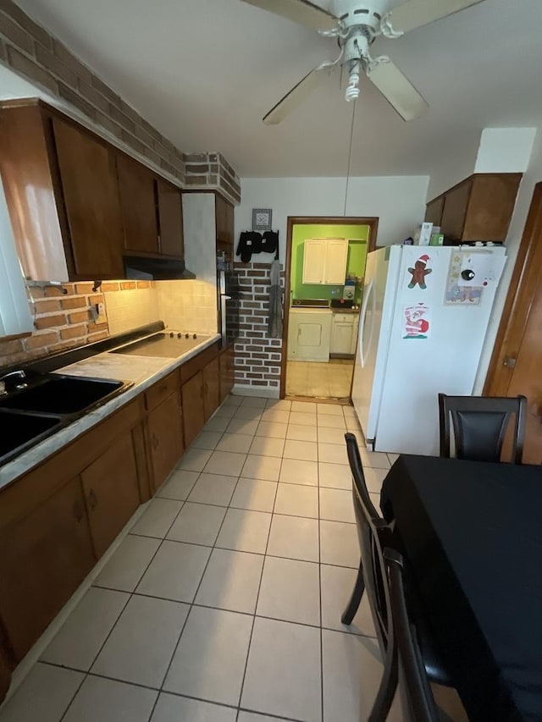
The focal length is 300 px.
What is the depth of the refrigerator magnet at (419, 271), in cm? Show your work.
Endpoints: (422, 254), (422, 289)
Physical span ≈ 24.9 cm
Span in the image = 289 − 254 = 35 px
Depth = focal length × physical span / span in the image = 300 × 24.9 / 35 = 213.4 cm
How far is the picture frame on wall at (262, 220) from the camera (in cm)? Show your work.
Endpoints: (262, 208), (262, 232)
Physical span ≈ 25.6 cm
Span in the image = 232 − 208 = 24 px
Depth = focal length × physical span / span in the image = 300 × 25.6 / 24 = 320.0 cm
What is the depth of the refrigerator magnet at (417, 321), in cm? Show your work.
Endpoints: (417, 303), (417, 340)
Physical span ≈ 27.5 cm
Span in the image = 340 − 303 = 37 px
Depth = focal length × physical span / span in the image = 300 × 27.5 / 37 = 223.0 cm
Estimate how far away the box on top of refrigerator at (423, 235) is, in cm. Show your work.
Endpoints: (424, 222), (424, 245)
Physical span ≈ 17.4 cm
Span in the image = 245 − 222 = 23 px
Depth = focal length × physical span / span in the image = 300 × 17.4 / 23 = 227.0 cm
